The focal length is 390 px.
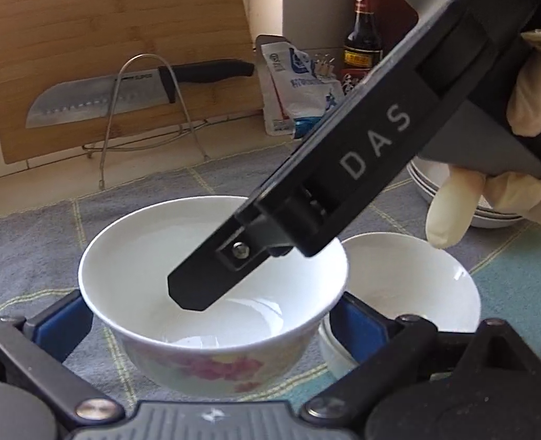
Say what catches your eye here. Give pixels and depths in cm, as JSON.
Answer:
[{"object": "grey cloth", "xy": [7, 247], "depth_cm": 33.3}, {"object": "cutting board", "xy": [117, 48], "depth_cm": 41.7}]

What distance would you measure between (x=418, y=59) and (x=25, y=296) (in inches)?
13.20

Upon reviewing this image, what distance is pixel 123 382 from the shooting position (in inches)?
9.43

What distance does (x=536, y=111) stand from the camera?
4.22 inches

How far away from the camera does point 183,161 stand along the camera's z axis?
499 mm

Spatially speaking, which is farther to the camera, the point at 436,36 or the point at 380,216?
the point at 380,216

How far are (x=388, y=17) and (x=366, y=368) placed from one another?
646mm

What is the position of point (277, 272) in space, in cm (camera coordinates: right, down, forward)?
(0.3, 2.3, 17.4)

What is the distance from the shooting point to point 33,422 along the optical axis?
49 mm

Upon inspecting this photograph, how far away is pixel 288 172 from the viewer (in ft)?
0.288

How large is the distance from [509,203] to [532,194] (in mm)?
11

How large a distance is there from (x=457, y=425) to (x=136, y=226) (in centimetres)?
15.1

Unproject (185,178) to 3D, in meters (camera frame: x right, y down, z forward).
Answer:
(-0.102, -0.049, 0.461)

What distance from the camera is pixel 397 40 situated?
600 millimetres

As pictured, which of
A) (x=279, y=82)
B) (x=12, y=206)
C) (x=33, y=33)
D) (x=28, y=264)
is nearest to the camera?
(x=28, y=264)

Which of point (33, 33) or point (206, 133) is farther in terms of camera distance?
point (206, 133)

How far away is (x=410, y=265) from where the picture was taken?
0.269 meters

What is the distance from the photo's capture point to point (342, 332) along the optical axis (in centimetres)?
12.8
